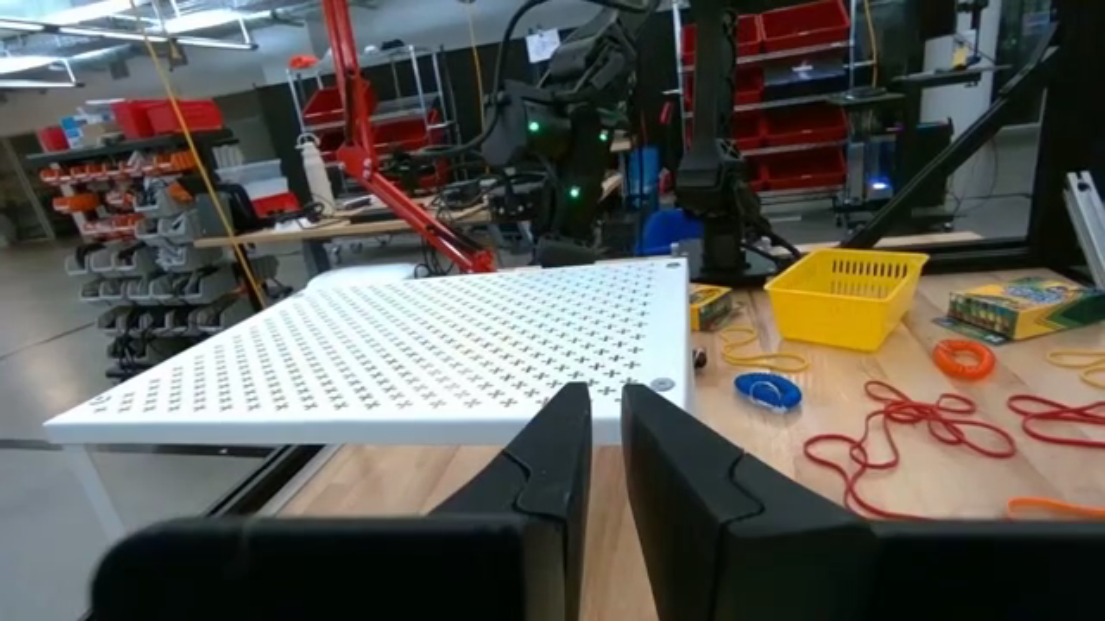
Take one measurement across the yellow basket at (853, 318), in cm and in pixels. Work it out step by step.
Real size ≈ 13.4 cm
Opposite edges: (768, 294), (909, 303)
Apparent size = √((909 - 768)² + (303 - 294)²) = 141 px
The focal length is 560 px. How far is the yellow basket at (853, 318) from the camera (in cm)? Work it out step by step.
Depth = focal length · real size / apparent size = 560 · 13.4 / 141 = 53.2 cm
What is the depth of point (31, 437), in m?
2.515
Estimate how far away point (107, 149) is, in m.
2.505
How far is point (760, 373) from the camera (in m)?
0.511
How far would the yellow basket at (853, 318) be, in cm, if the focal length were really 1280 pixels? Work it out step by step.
Depth = focal length · real size / apparent size = 1280 · 13.4 / 141 = 121.6 cm
